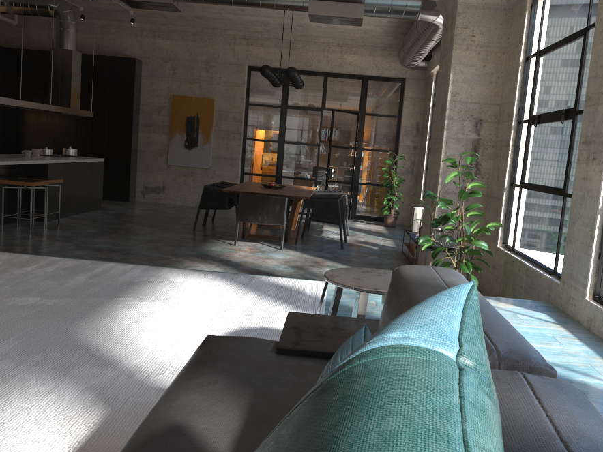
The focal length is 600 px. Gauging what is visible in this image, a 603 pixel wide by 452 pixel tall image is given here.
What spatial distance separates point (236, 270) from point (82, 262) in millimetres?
2535

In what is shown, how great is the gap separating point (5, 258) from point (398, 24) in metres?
8.36

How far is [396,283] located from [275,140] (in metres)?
11.9

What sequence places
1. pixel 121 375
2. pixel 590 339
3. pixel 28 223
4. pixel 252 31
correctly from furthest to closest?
pixel 252 31 > pixel 28 223 > pixel 590 339 > pixel 121 375

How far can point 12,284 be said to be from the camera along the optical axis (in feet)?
12.4

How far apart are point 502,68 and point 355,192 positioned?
6918mm

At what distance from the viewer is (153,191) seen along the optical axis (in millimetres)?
13335

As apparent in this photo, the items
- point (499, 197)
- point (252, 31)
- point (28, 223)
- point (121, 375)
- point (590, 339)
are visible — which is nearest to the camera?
point (121, 375)

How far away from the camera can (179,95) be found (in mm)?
13019

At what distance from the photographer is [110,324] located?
315 cm

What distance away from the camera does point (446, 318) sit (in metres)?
0.70

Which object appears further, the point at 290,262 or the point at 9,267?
the point at 290,262

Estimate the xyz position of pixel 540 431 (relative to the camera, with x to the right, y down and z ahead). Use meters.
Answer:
(0.28, 0.24, 0.70)

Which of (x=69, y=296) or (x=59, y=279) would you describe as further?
(x=59, y=279)

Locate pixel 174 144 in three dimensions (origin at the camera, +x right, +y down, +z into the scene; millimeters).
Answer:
(-2735, -1757, 13151)

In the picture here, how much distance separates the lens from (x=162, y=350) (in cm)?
282

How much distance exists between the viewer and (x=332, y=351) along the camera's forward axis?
1.82 metres

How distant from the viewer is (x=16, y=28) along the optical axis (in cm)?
1310

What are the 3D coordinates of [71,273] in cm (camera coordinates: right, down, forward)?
(-159, 33, 422)

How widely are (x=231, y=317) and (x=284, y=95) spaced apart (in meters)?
10.2

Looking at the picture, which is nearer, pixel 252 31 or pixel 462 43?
pixel 462 43

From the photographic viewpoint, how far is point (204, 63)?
1294 centimetres

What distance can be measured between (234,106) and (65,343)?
1065cm
